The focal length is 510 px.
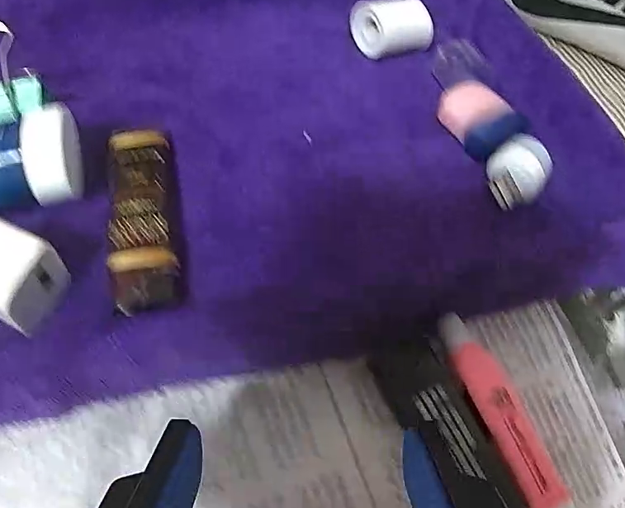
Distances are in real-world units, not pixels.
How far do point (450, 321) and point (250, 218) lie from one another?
8.0cm

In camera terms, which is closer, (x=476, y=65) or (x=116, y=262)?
(x=116, y=262)

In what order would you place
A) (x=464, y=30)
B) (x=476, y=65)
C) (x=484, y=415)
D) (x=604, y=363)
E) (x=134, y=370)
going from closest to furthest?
(x=134, y=370)
(x=484, y=415)
(x=604, y=363)
(x=476, y=65)
(x=464, y=30)

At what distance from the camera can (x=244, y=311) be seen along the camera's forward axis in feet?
0.427

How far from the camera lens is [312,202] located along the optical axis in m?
0.192

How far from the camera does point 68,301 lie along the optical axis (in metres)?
0.158

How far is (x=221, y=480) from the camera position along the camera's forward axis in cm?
13.9

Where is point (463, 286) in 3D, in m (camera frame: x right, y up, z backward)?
(0.047, -0.009, -0.152)

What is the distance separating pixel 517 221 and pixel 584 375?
69 mm

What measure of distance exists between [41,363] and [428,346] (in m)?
0.119

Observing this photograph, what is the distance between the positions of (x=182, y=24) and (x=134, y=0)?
2.9 cm

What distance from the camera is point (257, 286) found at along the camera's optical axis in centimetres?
17.0

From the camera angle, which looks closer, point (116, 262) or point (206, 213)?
point (116, 262)

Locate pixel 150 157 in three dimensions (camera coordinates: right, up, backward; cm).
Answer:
(-6.1, 3.7, -18.3)

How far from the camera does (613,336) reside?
0.607 ft

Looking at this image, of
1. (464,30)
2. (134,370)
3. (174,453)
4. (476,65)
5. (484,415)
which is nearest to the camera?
(174,453)

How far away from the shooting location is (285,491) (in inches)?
5.51

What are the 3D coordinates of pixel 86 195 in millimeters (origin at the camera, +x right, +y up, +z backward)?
(-86, 24, -181)

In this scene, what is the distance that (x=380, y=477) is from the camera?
5.73 inches

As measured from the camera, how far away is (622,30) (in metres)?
0.275

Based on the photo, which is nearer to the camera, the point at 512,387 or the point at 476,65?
the point at 512,387

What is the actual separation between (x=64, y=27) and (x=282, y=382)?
0.684ft

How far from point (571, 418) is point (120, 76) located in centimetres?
24.4
